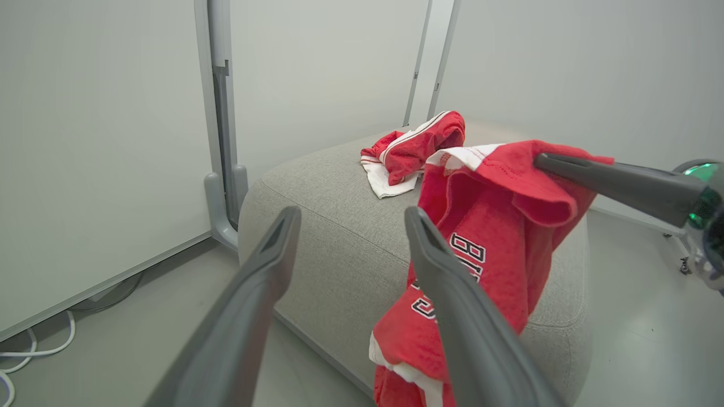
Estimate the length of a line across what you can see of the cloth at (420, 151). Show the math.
Actual size ≈ 16.6 cm
Edges: (367, 175), (464, 133)
Size in the image = √((464 − 367)² + (175 − 133)²) = 106 px
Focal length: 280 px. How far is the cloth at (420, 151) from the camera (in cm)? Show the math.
Depth = focal length × actual size ÷ size in the image = 280 × 16.6 ÷ 106 = 43.8 cm
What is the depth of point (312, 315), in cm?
43.4
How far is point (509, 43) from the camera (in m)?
1.131
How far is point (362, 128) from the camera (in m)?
1.195
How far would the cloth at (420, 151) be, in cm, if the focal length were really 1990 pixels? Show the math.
Depth = focal length × actual size ÷ size in the image = 1990 × 16.6 ÷ 106 = 311.6 cm
